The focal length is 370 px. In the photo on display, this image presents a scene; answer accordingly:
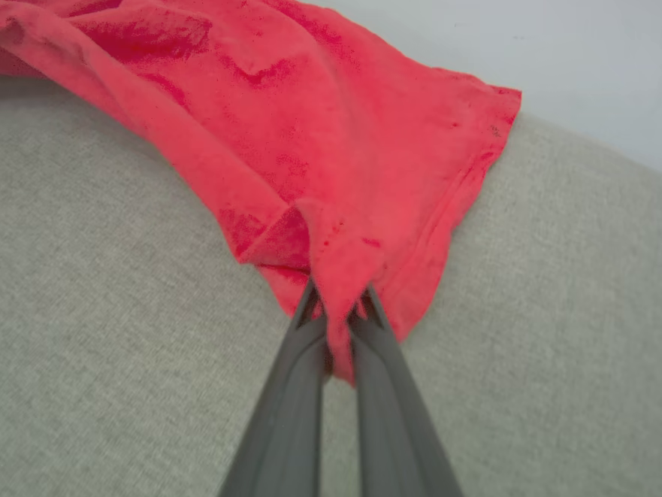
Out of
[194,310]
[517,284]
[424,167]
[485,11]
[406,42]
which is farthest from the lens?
[406,42]

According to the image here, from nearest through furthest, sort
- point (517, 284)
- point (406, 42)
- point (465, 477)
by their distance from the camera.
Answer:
point (465, 477) → point (517, 284) → point (406, 42)

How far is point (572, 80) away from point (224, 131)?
39.5 cm

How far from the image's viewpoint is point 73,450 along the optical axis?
0.458ft

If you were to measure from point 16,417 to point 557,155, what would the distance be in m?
0.349

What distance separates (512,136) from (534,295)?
13.7 cm

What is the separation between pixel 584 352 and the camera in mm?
181

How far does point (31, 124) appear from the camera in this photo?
219 millimetres

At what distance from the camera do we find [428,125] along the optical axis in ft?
0.831

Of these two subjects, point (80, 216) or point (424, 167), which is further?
point (424, 167)

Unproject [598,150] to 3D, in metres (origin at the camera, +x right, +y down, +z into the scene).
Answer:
(0.212, -0.078, 0.285)

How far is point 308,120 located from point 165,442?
0.597ft

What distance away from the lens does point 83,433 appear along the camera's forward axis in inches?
5.61

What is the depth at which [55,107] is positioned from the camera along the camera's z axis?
229 mm

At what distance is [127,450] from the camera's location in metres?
0.141

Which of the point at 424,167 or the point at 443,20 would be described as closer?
the point at 424,167

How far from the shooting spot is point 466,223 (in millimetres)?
214

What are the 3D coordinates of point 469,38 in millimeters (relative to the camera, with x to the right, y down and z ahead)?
(160, -243, 420)

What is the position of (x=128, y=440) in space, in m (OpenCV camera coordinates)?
(-0.081, 0.076, 0.143)

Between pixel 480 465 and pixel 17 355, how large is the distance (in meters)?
0.203

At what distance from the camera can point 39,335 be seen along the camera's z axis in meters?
0.159

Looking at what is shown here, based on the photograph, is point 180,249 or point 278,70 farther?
point 278,70

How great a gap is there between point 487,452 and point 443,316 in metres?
0.061
